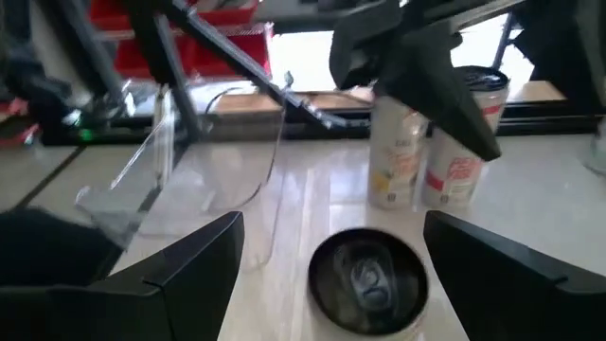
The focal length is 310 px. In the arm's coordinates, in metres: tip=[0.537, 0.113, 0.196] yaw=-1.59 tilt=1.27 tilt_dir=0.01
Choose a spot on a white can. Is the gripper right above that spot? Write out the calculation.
White can: pixel (399, 124)
Where the gripper would land: (340, 298)
Error right in the image ≈ 0.070 m
Error up in the image ≈ 0.184 m
Image right, in the arm's axes = (cos(yaw), sin(yaw)) = (cos(-1.59), sin(-1.59)) = (-0.019, -1.000)
Image up, in the arm's axes = (-sin(yaw), cos(yaw)) = (1.000, -0.019)
Move = error right · image right + error up · image up = 0.070 · (-0.019, -1.000) + 0.184 · (1.000, -0.019) = (0.183, -0.073) m
Target = tip + move = (0.537, 0.113) + (0.183, -0.073) = (0.720, 0.040) m
Distance to move = √(0.183² + (-0.073)²) = 0.197 m
Lined up (within 0.02 m)? 0.197 ≥ 0.02, so no
